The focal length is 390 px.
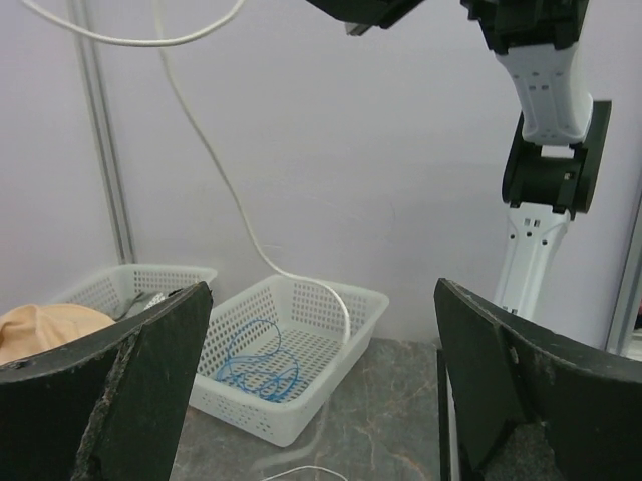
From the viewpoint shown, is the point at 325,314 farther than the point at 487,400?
Yes

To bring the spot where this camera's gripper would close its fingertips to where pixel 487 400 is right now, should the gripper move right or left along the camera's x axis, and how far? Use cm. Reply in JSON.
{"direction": "right", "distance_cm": 4.3}

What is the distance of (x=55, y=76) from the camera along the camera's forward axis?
73.6 cm

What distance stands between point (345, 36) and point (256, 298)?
0.503 metres

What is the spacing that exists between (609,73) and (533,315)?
0.411 metres

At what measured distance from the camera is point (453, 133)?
26.47 inches

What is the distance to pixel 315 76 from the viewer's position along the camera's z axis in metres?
0.701

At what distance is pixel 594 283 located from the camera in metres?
0.679

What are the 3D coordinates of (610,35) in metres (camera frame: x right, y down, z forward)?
(0.412, -0.300, 0.565)

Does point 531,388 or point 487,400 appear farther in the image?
point 487,400

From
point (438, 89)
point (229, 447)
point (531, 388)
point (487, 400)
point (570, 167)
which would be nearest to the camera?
point (531, 388)

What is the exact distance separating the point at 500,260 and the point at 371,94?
37.9 cm

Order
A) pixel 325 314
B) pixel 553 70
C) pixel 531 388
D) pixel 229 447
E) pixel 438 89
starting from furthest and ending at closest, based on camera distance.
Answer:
1. pixel 325 314
2. pixel 438 89
3. pixel 229 447
4. pixel 553 70
5. pixel 531 388

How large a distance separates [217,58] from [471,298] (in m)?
0.756

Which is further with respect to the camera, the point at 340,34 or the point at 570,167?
the point at 340,34

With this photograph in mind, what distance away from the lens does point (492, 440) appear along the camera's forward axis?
0.325ft

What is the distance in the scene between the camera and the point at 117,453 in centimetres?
8.3

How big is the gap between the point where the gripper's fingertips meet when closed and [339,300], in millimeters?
618

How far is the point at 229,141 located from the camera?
0.780 m

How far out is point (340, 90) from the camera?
69.8 centimetres

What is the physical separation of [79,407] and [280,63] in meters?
0.730

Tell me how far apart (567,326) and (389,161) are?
0.444 m

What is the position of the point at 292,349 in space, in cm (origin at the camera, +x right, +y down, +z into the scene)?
(-6.5, 20.3, 74.1)

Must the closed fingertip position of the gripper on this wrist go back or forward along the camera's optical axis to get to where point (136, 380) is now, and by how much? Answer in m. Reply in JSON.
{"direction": "back", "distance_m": 0.058}

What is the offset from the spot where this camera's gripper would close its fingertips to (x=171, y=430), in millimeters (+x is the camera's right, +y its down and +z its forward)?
(-43, 35, -39)

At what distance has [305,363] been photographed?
698mm

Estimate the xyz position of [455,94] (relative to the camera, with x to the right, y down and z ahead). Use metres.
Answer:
(0.216, -0.246, 0.653)
